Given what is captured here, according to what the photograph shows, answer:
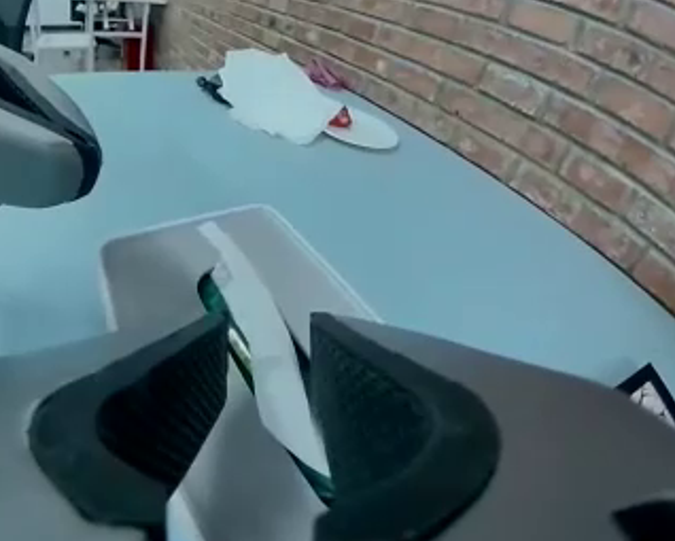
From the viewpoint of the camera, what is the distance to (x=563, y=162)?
451 mm

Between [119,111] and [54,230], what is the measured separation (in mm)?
244

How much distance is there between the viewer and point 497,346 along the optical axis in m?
0.283

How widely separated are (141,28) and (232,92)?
1.945 meters

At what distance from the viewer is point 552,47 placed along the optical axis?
38.2cm

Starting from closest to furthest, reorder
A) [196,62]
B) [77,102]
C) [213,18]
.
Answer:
[77,102] < [213,18] < [196,62]

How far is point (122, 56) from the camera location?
165.4cm

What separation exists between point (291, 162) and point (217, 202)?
12.7cm

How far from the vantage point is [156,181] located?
278 mm

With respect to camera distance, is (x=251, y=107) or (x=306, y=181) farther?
(x=251, y=107)

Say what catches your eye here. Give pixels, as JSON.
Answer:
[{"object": "tissue", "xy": [255, 308]}]

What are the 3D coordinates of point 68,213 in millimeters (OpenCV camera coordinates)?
(-228, -34, 215)

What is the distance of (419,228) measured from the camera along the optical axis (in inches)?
14.34

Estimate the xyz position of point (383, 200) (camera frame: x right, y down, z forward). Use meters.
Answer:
(0.055, -0.080, 0.380)

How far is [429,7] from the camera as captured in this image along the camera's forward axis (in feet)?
1.550

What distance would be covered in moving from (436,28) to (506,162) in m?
0.277

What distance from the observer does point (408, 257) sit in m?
0.326

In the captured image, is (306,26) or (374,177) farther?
(306,26)
